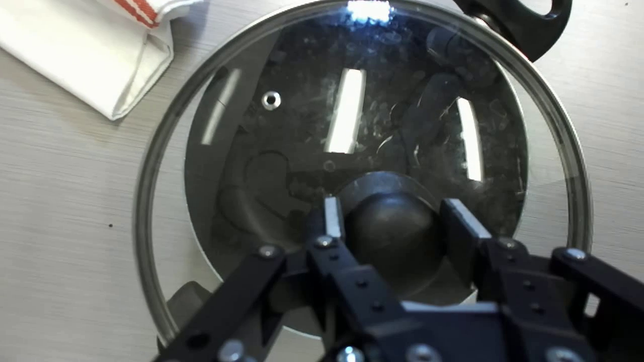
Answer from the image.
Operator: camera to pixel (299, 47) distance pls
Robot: about 7.9 in
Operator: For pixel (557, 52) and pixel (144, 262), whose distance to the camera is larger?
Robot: pixel (557, 52)
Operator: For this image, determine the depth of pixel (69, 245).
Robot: about 14.0 in
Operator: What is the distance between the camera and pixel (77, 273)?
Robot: about 14.1 in
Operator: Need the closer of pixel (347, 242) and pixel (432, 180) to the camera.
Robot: pixel (347, 242)
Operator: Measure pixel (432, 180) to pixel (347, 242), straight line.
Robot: about 2.9 in
